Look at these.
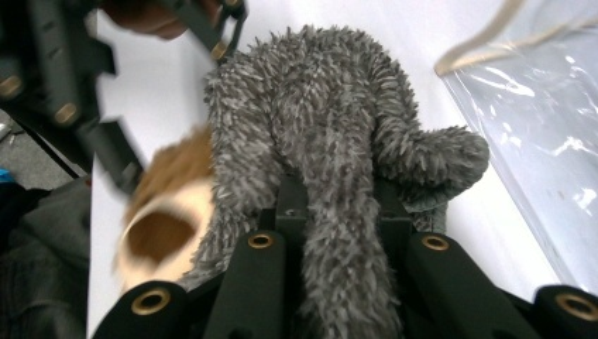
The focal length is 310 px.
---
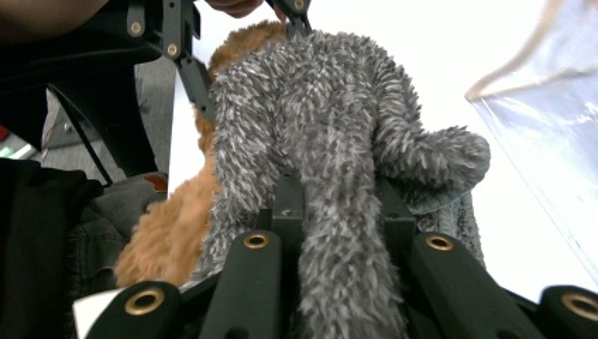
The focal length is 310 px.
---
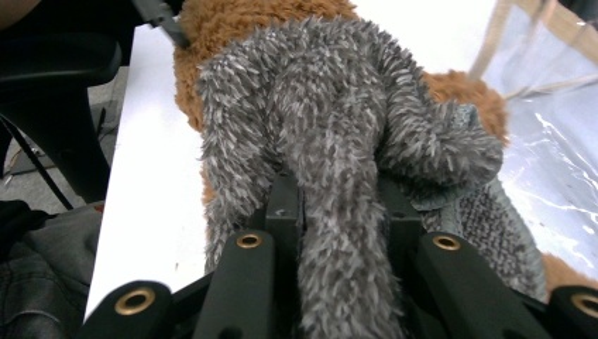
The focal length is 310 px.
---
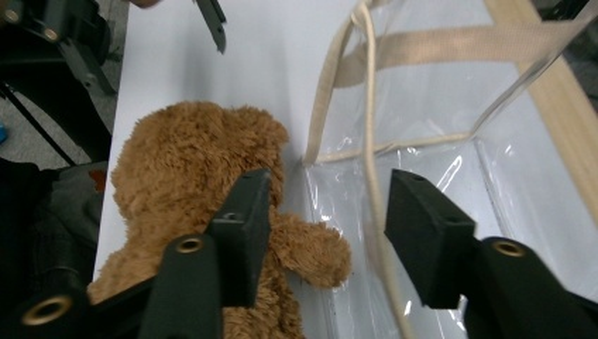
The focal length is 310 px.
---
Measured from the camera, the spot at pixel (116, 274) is 7.0 inches away.
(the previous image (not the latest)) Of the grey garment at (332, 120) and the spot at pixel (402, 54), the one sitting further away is the spot at pixel (402, 54).
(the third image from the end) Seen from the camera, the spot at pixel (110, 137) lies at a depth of 18.5 inches.
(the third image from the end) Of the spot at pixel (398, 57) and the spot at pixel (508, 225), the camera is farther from the spot at pixel (398, 57).
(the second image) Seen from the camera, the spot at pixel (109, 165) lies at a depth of 46.9 inches.
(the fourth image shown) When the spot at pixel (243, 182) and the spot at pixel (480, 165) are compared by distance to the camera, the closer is the spot at pixel (243, 182).
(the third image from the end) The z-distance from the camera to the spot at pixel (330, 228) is 2.9 inches.
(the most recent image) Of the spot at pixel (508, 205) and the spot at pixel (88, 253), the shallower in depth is the spot at pixel (508, 205).
